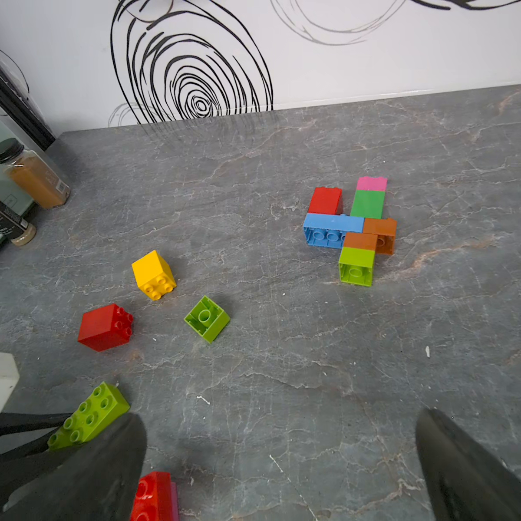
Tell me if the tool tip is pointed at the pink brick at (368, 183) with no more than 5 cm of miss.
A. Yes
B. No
B
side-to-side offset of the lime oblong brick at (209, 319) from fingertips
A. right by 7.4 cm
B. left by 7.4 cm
B
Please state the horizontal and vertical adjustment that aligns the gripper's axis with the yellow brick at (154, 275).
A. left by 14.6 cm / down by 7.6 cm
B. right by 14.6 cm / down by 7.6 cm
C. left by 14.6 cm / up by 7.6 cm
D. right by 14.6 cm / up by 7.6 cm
A
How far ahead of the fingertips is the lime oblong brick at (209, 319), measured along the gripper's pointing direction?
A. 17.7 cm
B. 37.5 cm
A
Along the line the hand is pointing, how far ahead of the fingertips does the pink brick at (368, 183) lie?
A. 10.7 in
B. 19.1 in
A
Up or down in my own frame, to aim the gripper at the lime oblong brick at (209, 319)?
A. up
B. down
B
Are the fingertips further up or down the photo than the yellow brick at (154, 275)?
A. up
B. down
B
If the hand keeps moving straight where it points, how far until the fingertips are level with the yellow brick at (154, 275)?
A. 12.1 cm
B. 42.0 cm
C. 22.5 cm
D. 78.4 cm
C
